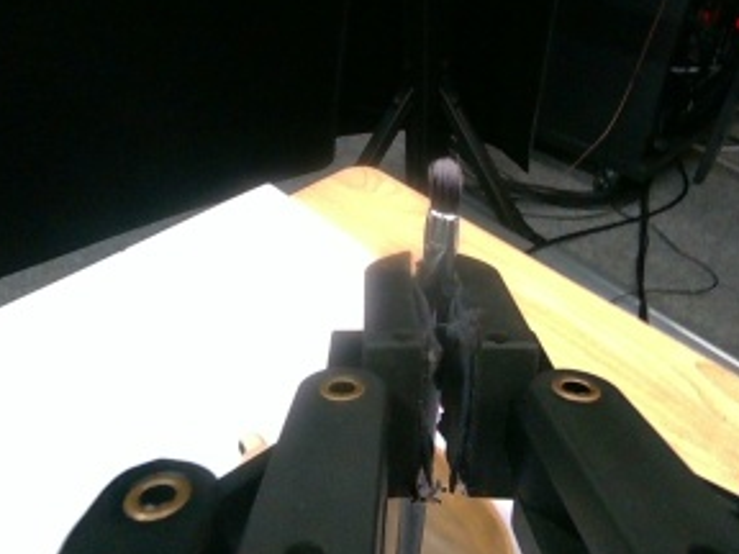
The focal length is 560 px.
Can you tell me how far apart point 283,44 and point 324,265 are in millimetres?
958

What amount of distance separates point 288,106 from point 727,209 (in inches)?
44.79

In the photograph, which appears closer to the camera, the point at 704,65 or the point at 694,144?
the point at 704,65

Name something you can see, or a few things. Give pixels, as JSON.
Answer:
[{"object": "brush", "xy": [442, 209]}]

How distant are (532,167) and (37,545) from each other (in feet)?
5.076

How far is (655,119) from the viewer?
4.327ft

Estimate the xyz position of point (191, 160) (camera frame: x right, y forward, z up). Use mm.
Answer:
(-390, 1220, 255)

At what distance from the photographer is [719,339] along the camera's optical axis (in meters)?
1.119

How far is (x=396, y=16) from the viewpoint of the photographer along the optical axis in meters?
1.302

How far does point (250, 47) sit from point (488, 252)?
36.51 inches

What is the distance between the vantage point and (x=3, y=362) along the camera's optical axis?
0.322 metres

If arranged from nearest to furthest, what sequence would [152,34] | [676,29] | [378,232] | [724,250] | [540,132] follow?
[378,232] < [152,34] < [676,29] < [724,250] < [540,132]

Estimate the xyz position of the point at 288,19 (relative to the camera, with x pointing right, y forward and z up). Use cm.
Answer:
(-16.8, 115.6, 53.6)

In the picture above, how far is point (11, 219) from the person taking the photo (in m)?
1.076

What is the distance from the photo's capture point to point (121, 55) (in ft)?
3.334

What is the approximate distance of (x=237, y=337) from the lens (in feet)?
1.080

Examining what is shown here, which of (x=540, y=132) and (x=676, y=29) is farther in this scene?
(x=540, y=132)

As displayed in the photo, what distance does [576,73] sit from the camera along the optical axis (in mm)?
1355
